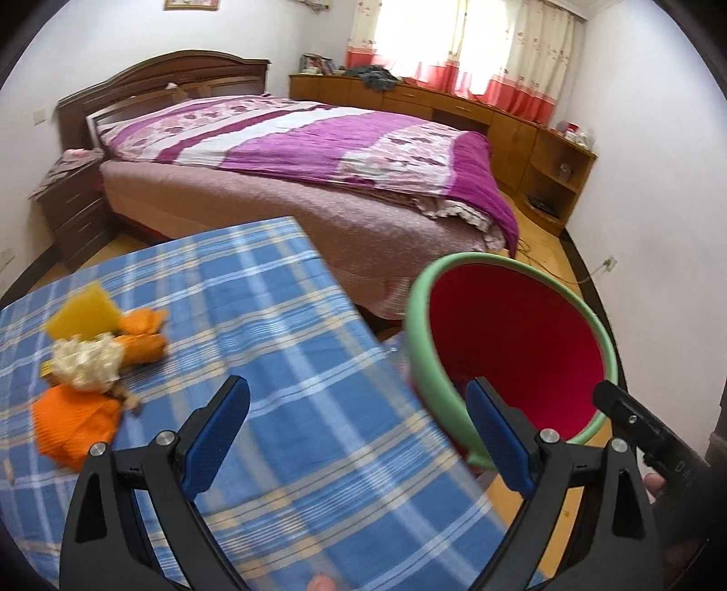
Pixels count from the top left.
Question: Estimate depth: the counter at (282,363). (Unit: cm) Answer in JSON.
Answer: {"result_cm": 21.5}

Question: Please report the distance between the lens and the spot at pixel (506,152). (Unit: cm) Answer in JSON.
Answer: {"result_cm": 213.0}

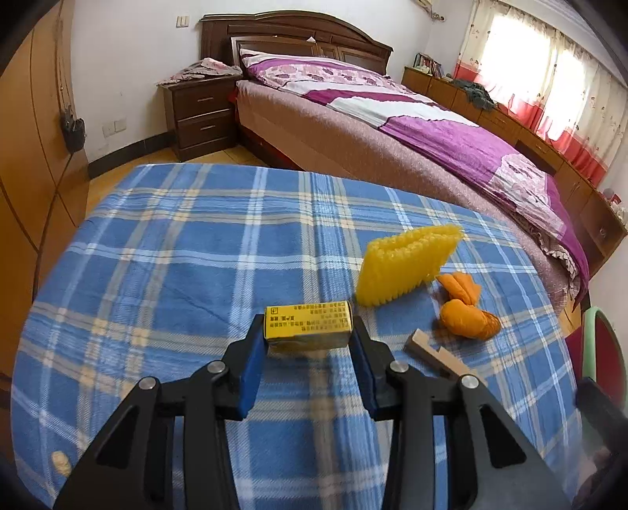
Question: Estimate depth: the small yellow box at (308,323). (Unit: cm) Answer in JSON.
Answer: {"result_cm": 10.7}

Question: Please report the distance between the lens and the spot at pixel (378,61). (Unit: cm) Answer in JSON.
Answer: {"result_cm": 189.6}

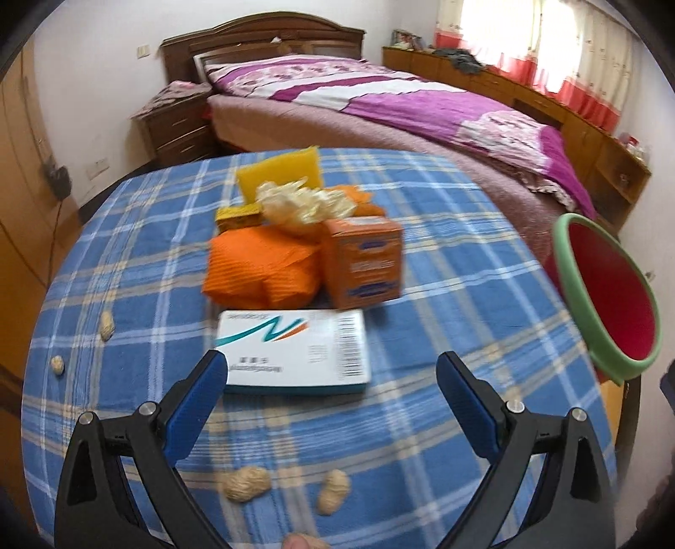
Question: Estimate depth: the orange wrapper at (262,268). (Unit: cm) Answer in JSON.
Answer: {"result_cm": 16.0}

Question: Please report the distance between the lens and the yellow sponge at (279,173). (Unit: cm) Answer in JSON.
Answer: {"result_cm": 22.0}

